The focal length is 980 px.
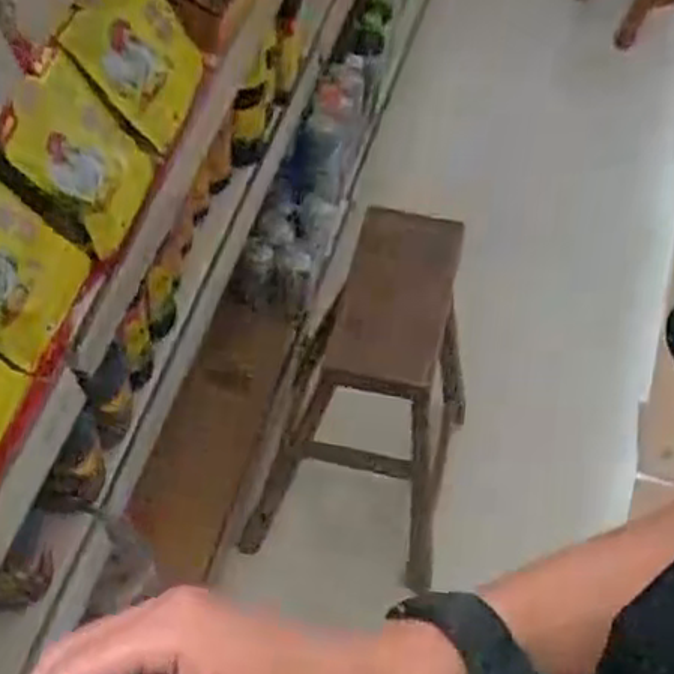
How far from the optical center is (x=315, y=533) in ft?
5.967

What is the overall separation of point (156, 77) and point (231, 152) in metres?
0.441

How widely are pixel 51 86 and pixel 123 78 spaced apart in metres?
0.115

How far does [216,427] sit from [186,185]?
0.460 metres

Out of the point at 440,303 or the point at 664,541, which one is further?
the point at 440,303

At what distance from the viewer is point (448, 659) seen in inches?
14.26

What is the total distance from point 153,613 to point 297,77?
1.387 m

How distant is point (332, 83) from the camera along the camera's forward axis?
1842 millimetres

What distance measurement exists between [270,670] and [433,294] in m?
1.212

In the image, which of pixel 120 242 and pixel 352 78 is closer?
pixel 120 242

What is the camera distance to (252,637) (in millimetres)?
347

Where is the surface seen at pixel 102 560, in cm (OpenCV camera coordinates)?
(-27.8, 26.7, 113.1)

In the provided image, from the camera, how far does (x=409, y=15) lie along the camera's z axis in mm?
2180

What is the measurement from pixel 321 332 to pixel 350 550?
41.8cm

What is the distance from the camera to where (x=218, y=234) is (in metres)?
1.485

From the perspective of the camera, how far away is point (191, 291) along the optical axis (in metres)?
1.449

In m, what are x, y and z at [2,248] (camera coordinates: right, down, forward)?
(-0.287, -0.077, 0.824)

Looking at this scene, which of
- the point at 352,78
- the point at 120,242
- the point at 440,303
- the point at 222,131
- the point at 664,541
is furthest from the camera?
the point at 352,78

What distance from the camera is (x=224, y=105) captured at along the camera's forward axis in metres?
1.348

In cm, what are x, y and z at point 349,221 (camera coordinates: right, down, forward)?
(1.9, -21.7, 192.3)

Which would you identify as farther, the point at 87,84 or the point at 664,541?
the point at 87,84

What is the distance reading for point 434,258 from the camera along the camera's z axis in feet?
4.896

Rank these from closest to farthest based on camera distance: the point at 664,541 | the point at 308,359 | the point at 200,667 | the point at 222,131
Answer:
the point at 200,667
the point at 664,541
the point at 222,131
the point at 308,359
